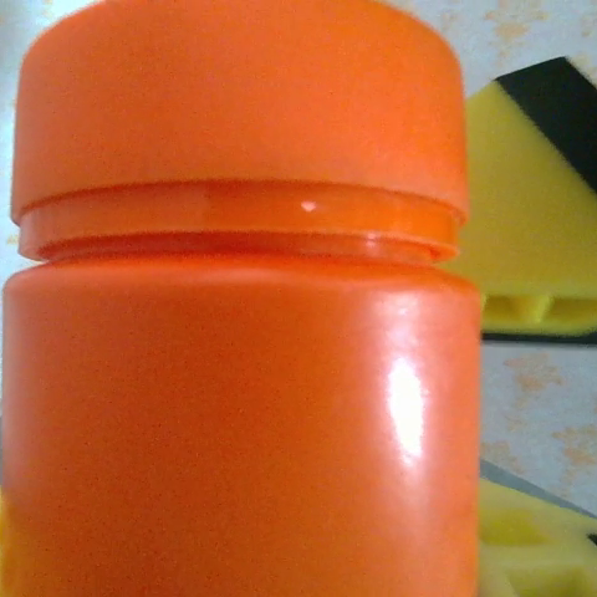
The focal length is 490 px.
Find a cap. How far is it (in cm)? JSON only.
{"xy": [143, 93], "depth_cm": 4.9}
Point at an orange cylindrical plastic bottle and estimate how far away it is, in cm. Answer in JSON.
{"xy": [243, 345], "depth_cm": 4.7}
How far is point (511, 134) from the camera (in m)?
0.103
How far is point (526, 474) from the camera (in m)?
0.580
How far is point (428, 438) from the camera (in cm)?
5.2
